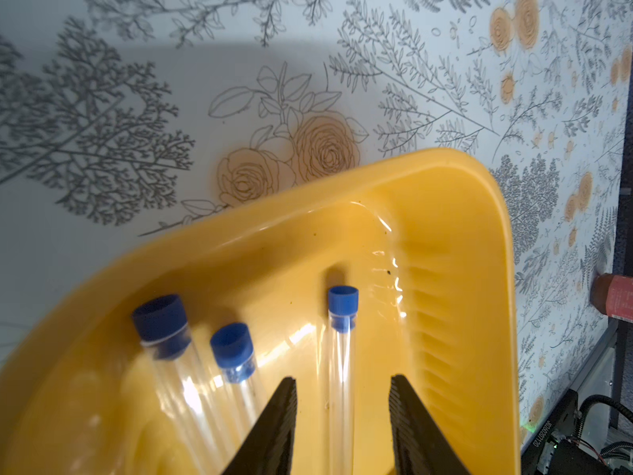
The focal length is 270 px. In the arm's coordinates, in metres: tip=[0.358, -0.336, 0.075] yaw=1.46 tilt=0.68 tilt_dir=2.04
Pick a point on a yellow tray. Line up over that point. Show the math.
Yellow tray: pixel (470, 176)
Spot straight below the gripper: (287, 333)
Offset right in the picture ≈ 0.044 m
Offset up in the picture ≈ 0.070 m
Picture right, in the arm's axes = (cos(yaw), sin(yaw)) = (cos(1.46), sin(1.46)) = (0.111, 0.994)
Picture up, in the arm's axes = (-sin(yaw), cos(yaw)) = (-0.994, 0.111)
Move = offset right × picture right + offset up × picture up = 0.044 × (0.111, 0.994) + 0.070 × (-0.994, 0.111) = (-0.065, 0.052) m
Goal = tip + move = (0.358, -0.336) + (-0.065, 0.052) = (0.293, -0.284) m
Distance to move = √((-0.065)² + 0.052²) = 0.083 m
Lined up before moving (within 0.02 m)? 0.083 ≥ 0.02, so no
